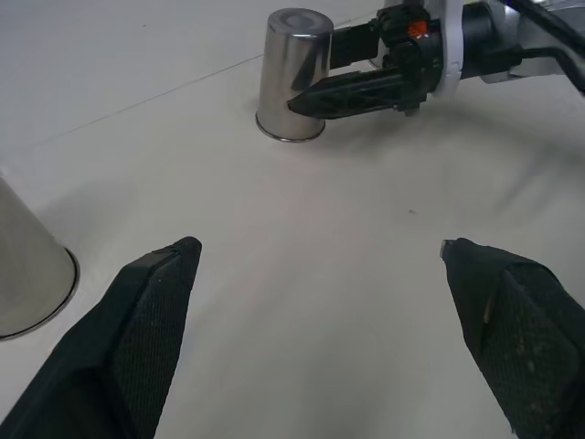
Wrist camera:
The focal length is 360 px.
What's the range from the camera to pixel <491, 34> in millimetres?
218 millimetres
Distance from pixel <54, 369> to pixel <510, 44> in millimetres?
270 millimetres
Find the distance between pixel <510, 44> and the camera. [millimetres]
218 millimetres
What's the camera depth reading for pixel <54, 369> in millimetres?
56 millimetres
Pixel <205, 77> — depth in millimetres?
338 millimetres
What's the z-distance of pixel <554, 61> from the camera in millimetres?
219 millimetres
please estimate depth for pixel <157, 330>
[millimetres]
72 millimetres
